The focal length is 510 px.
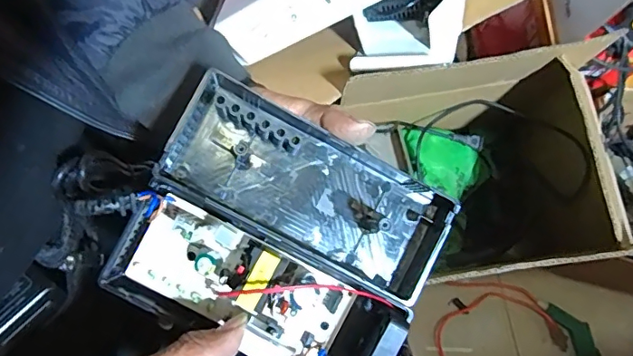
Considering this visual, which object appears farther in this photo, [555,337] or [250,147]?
[555,337]

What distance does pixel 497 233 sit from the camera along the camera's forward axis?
78.1 cm

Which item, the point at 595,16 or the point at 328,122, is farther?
the point at 595,16

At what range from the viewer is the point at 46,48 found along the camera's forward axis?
272 millimetres

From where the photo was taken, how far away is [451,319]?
84.2 centimetres

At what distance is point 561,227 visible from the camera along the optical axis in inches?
28.90

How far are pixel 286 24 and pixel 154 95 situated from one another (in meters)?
0.27

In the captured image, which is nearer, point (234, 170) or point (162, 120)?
point (234, 170)

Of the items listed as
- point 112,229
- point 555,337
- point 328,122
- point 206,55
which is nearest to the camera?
point 328,122

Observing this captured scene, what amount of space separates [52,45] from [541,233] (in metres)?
0.69

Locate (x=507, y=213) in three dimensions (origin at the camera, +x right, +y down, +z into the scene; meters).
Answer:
(0.301, 0.056, 0.788)

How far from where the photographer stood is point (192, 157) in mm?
326

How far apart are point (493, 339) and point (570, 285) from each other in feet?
0.54

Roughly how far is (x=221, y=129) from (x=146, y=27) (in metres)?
0.09

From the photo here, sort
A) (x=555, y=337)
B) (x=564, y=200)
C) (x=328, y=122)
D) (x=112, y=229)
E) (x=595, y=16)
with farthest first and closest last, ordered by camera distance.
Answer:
(x=555, y=337) → (x=564, y=200) → (x=595, y=16) → (x=112, y=229) → (x=328, y=122)

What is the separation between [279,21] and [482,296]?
1.851 feet

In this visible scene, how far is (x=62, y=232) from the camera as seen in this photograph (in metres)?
0.35

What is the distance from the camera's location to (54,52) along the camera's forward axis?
280 millimetres

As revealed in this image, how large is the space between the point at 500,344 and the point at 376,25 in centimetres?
56.7

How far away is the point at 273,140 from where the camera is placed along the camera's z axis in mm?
332

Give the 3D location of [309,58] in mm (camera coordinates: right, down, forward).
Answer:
(-9, -147, 626)

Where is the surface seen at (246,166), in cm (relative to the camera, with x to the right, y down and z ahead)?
(-4.5, -0.8, 32.9)

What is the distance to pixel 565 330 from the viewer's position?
82.7 cm
